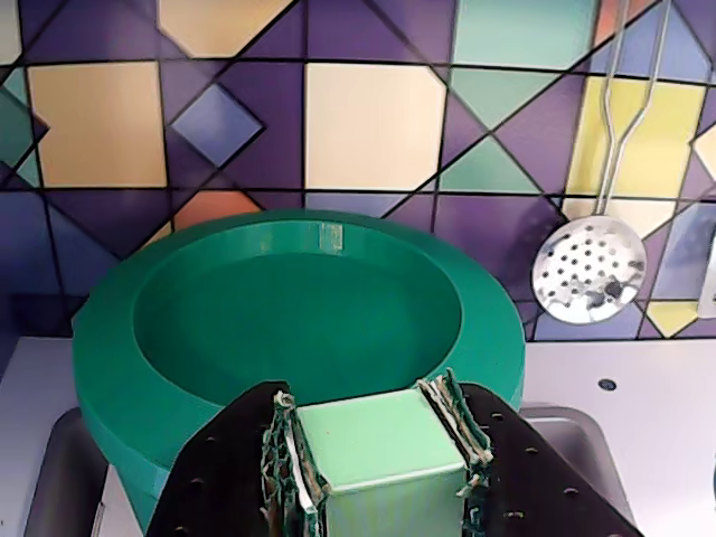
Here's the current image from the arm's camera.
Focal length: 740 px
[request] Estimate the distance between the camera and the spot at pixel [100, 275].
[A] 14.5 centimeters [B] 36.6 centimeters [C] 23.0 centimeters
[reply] B
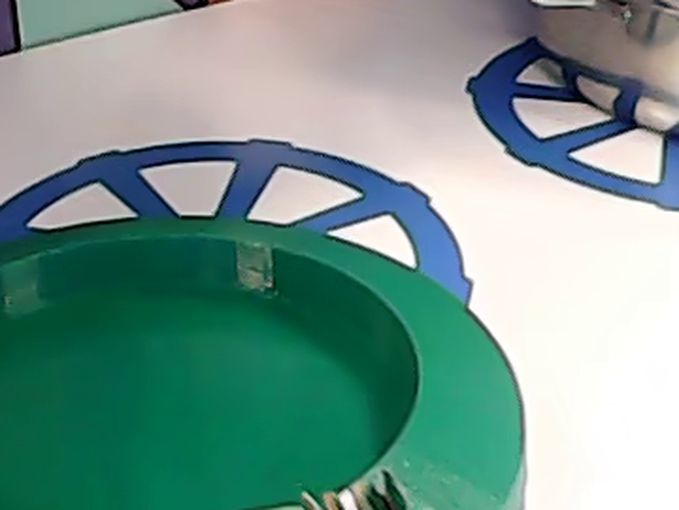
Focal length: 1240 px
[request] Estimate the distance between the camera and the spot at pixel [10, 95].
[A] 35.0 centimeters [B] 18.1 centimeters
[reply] A
